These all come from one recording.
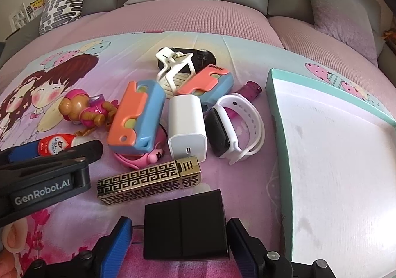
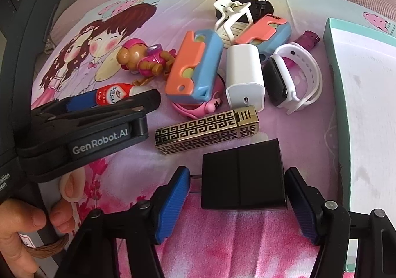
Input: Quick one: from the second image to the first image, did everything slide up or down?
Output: Down
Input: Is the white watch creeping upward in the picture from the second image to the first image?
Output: No
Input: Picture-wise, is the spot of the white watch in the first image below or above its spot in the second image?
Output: Below
